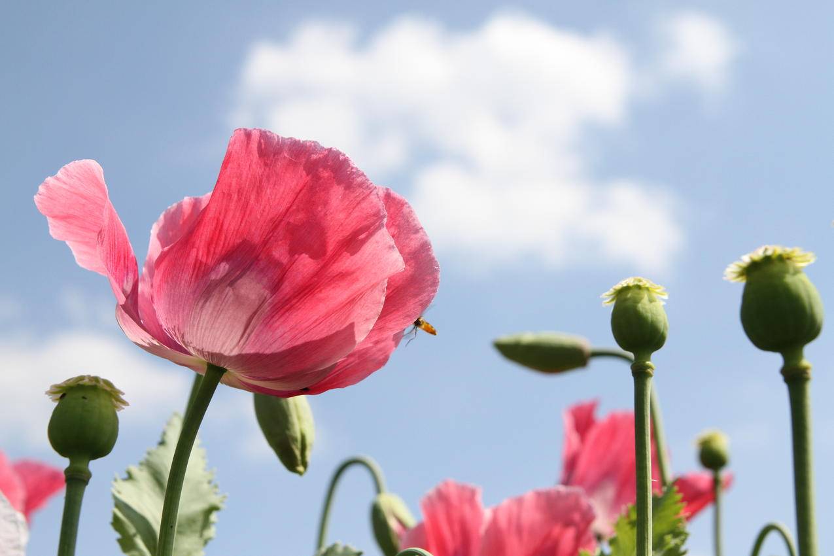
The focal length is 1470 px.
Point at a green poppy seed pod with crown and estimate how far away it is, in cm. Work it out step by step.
Position in the image: (778, 299)
Edges: (762, 246), (795, 362)
Size in pixels = sqrt((795 - 762)**2 + (362 - 246)**2) = 121 px
Real size ~ 3.5 cm
Distance = focal length * real size / size in pixels = 1470 * 3.5 / 121 = 42.5 cm
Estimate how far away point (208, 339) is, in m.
0.445
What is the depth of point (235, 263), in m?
0.444
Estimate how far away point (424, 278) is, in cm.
46.2
